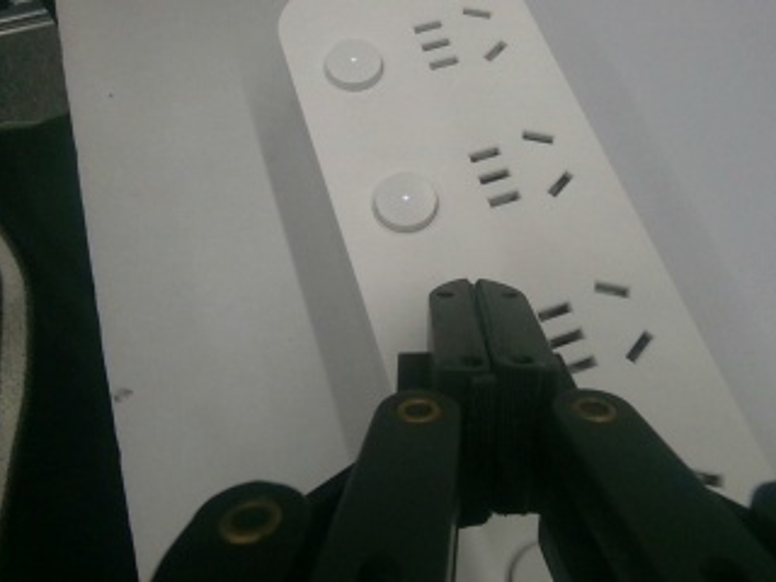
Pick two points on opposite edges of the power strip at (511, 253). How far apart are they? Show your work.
True size ≈ 6.8 cm
Edges: (371, 327), (624, 194)
Apparent size = √((624 - 371)² + (327 - 194)²) = 286 px
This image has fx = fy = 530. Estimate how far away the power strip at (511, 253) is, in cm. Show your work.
Distance = focal length · true size / apparent size = 530 · 6.8 / 286 = 12.6 cm
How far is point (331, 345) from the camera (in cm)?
14.6
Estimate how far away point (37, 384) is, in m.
0.203
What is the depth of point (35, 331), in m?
0.216
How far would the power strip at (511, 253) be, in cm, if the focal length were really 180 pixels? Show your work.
Distance = focal length · true size / apparent size = 180 · 6.8 / 286 = 4.3 cm
